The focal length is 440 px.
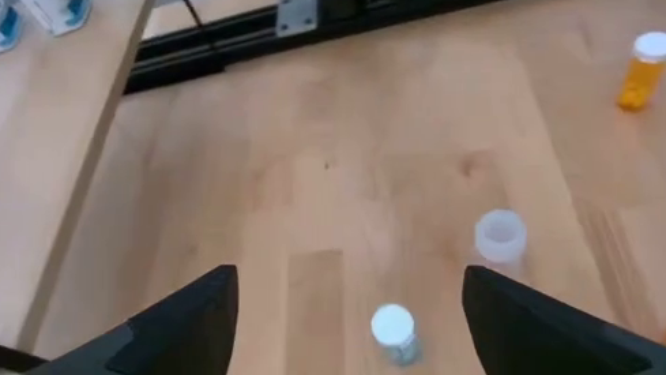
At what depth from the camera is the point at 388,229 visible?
37.6 centimetres

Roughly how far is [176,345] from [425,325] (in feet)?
0.925

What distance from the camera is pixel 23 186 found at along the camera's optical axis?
0.298 metres

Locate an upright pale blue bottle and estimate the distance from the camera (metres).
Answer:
[394, 334], 0.265 metres

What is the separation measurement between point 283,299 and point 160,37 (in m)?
0.437

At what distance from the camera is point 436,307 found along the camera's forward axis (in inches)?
12.93

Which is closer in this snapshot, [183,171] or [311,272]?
[311,272]

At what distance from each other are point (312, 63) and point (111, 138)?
269mm

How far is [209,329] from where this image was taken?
3.21 inches

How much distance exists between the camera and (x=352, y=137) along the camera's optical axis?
0.446 meters

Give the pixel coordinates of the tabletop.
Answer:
(326,168)

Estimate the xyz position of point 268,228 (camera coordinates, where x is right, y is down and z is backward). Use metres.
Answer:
(-0.060, 0.038, -0.407)

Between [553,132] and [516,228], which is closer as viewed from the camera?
[516,228]

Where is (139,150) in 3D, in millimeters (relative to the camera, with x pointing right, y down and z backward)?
(-231, -44, -519)

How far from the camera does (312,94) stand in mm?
496

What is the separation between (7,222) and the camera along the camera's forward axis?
28.2cm

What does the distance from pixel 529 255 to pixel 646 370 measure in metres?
0.295

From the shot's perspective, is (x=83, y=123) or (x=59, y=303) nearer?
(x=83, y=123)

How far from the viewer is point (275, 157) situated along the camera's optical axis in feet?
1.497
